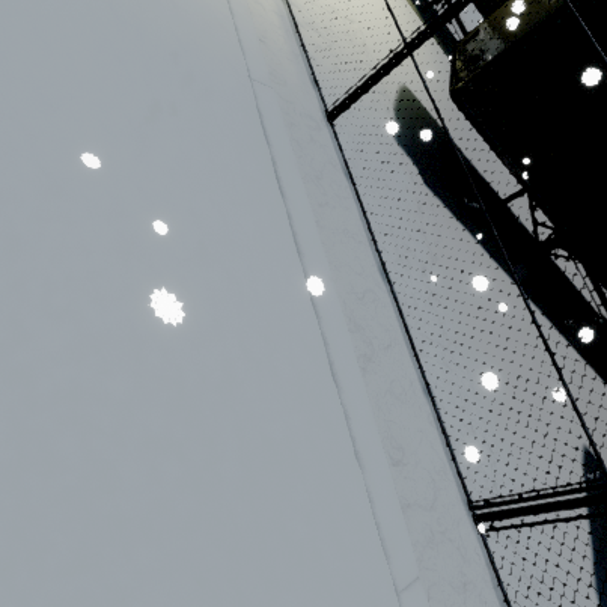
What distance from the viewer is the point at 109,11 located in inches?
162

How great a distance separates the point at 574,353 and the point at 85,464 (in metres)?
9.73

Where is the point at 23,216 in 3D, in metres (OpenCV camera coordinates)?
(-1.67, -0.54, 2.97)

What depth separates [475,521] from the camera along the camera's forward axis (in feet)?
16.5

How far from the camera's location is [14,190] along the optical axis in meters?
2.98

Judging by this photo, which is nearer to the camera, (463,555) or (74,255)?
(74,255)

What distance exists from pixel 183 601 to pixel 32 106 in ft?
10.5

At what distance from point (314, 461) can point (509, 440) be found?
12.6 feet

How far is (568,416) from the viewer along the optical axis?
815 cm

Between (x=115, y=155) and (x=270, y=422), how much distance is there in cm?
227

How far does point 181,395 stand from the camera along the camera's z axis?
3248mm

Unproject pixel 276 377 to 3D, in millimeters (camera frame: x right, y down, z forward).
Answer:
(-193, 541, 3824)

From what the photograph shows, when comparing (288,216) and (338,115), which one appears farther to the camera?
(338,115)

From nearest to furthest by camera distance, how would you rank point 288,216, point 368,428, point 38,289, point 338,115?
1. point 38,289
2. point 368,428
3. point 288,216
4. point 338,115

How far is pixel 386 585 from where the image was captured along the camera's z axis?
3.79 m

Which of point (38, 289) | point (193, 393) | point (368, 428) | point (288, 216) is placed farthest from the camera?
point (288, 216)

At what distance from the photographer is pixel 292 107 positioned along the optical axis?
5858mm

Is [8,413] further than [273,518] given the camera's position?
No

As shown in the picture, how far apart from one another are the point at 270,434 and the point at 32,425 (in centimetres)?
152

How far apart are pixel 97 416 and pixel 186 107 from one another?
2803 mm

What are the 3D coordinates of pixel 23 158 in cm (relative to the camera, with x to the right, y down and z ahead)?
(-177, -94, 310)

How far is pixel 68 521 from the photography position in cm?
259

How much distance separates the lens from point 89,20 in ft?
12.8
